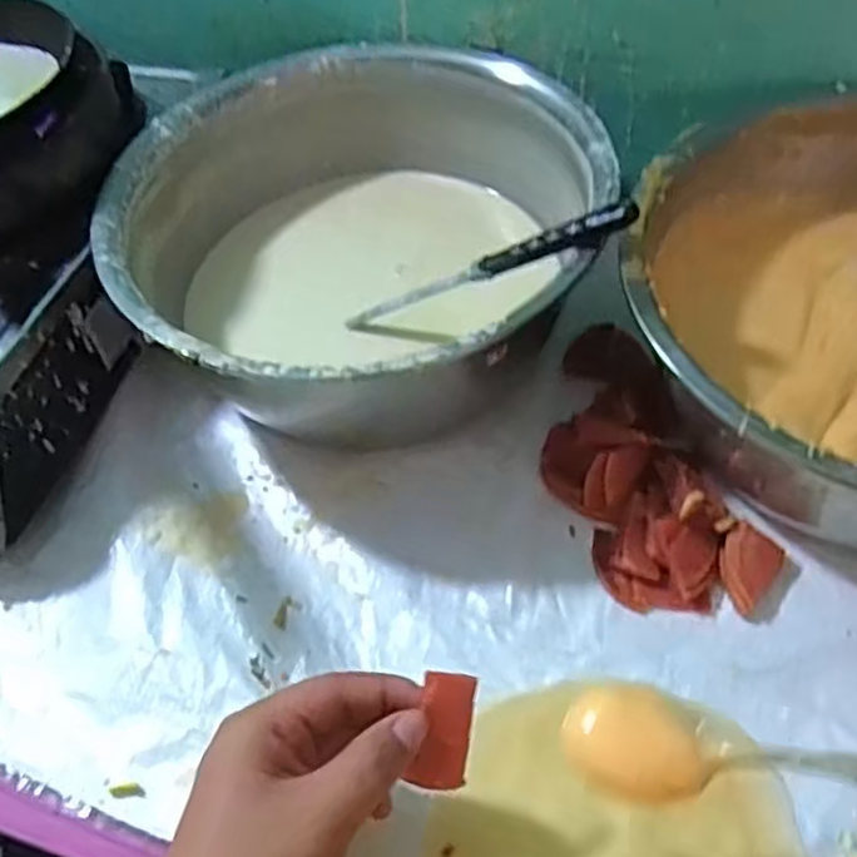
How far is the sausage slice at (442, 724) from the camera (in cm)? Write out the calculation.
Edge pixels: (448, 672), (432, 790)
Physical size ≈ 5.1 cm
Size in pixels = √((448 - 432)² + (790 - 672)²) = 119 px
Focal length ≈ 840 px
Distance = focal length · physical size / size in pixels = 840 · 5.1 / 119 = 36.0 cm
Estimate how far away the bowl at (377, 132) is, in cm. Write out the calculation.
Edge pixels: (90, 252), (596, 252)
Physical size ≈ 32.5 cm
Size in pixels = 596 - 90 = 506 px
Distance = focal length · physical size / size in pixels = 840 · 32.5 / 506 = 54.0 cm
